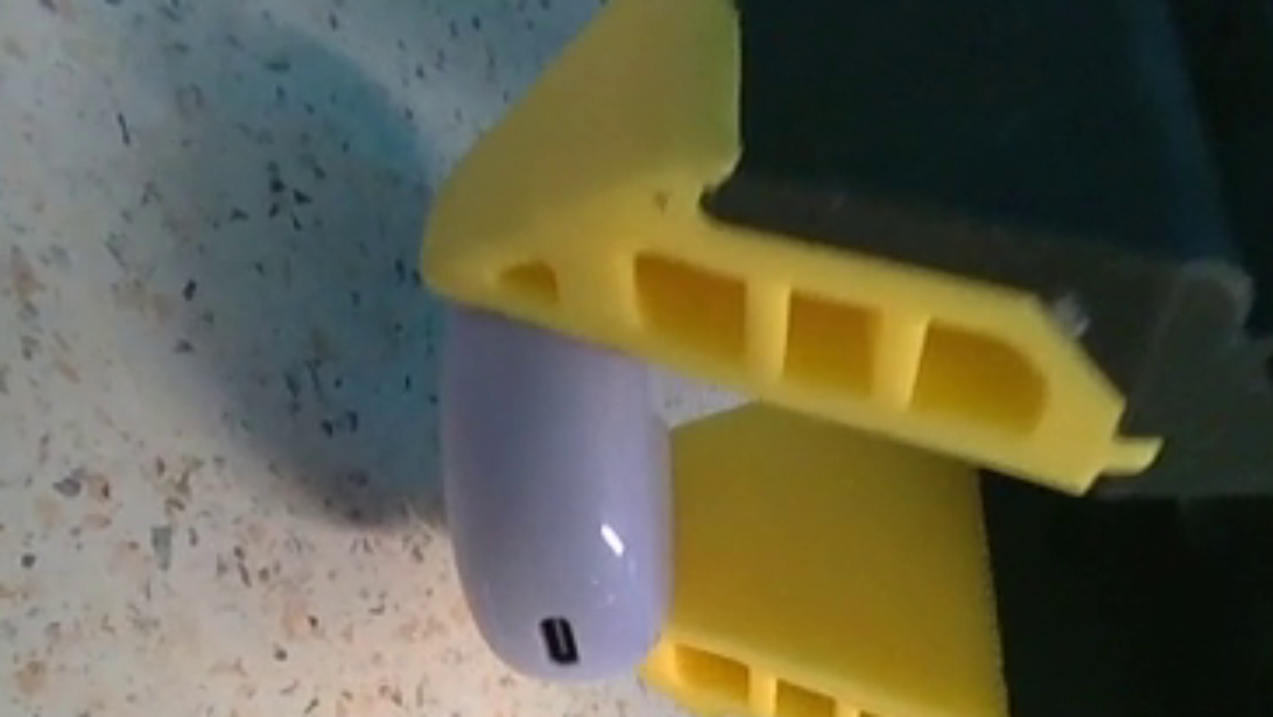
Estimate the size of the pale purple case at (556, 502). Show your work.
True size ≈ 3.4 cm
Edges: (556, 334), (556, 676)
Apparent size = 676 − 334 = 342 px
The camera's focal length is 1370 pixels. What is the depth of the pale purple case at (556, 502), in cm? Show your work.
Depth = focal length × true size ÷ apparent size = 1370 × 3.4 ÷ 342 = 13.6 cm
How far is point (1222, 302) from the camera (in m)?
0.089
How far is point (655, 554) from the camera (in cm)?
13.2
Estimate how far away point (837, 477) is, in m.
0.165
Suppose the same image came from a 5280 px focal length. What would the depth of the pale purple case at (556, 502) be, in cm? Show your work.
Depth = focal length × true size ÷ apparent size = 5280 × 3.4 ÷ 342 = 52.5 cm
